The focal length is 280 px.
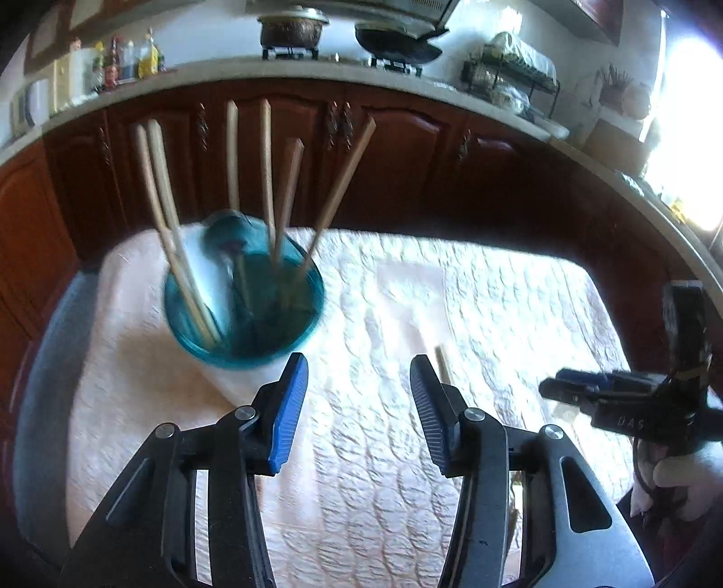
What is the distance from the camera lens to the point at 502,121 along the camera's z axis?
718 millimetres

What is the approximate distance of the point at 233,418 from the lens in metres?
0.07

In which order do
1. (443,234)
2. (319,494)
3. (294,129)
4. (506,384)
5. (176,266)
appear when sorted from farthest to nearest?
1. (443,234)
2. (294,129)
3. (506,384)
4. (319,494)
5. (176,266)

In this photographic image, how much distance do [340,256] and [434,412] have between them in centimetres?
28.3

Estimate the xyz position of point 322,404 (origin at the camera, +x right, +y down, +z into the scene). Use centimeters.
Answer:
(-3.4, 10.5, 25.6)

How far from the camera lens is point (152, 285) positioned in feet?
0.89

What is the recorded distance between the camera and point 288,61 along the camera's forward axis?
0.54m

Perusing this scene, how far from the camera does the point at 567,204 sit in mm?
747

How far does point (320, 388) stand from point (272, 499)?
0.12 metres

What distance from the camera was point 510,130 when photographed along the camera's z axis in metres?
0.75

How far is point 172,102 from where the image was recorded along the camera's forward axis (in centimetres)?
53.1

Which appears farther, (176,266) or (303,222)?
(303,222)

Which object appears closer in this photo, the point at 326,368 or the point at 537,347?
the point at 326,368

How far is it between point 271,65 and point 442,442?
0.84 metres

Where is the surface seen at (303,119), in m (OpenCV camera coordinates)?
(-0.157, -0.512, 0.683)

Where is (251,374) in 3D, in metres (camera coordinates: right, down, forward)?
(-0.066, 0.049, 0.160)

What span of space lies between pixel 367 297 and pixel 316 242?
0.503ft

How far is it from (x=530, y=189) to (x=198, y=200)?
1.25 meters

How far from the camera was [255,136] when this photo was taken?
69.1 cm

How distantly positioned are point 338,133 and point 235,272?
69.2cm

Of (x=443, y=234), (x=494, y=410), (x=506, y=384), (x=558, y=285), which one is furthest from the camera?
(x=443, y=234)

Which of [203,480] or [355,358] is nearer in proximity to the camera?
[203,480]

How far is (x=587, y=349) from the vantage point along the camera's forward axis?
1.165ft
